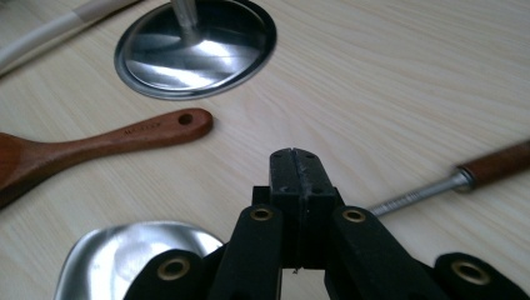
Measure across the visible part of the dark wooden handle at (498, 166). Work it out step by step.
True size: about 1.5 cm
Edges: (493, 152), (502, 178)
Apparent size = sqrt((502 - 493)^2 + (178 - 152)^2) = 28 px
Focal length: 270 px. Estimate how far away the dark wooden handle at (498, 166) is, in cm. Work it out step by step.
Distance from the camera = focal length * true size / apparent size = 270 * 1.5 / 28 = 14.5 cm
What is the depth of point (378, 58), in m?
0.223
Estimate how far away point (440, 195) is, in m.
0.158
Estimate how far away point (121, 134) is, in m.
0.181
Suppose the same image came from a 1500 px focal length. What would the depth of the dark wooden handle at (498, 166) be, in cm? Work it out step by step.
Distance from the camera = focal length * true size / apparent size = 1500 * 1.5 / 28 = 80.4 cm
